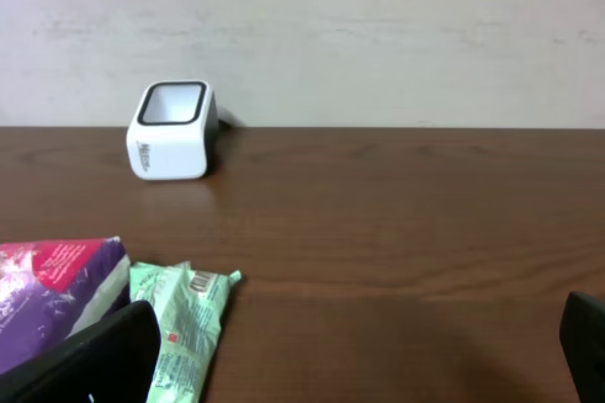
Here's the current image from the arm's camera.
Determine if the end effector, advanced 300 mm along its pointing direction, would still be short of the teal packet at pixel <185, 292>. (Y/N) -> N
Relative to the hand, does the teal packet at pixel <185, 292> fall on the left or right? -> left
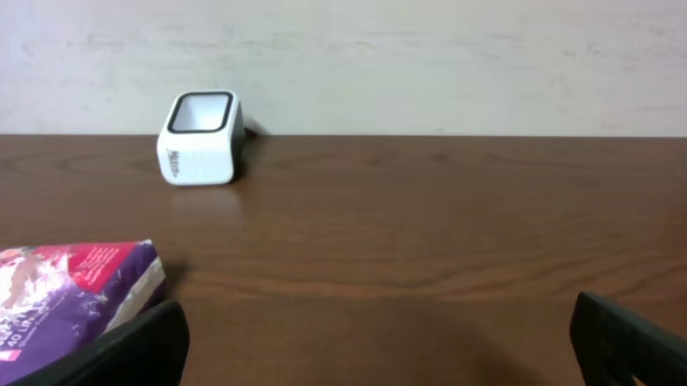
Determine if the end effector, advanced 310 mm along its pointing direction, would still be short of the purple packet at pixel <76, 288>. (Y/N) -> N
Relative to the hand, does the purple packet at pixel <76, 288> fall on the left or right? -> left
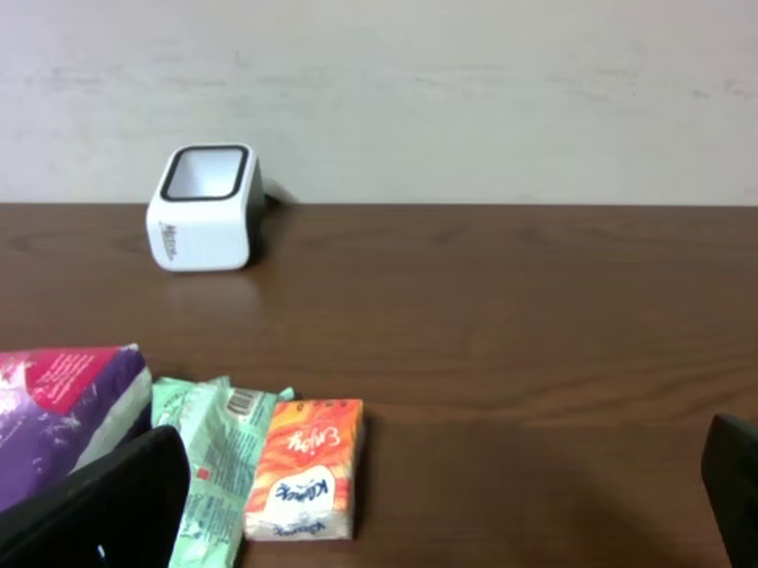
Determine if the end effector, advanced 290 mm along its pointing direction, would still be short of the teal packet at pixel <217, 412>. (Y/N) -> N
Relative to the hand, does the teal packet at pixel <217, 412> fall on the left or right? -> left
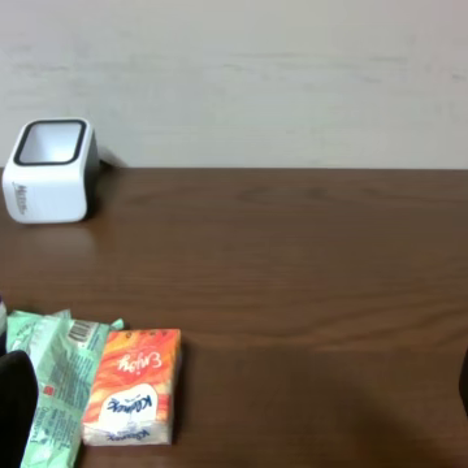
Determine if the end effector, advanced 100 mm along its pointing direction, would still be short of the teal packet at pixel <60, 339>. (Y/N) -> Y
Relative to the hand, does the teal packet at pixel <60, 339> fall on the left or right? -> left
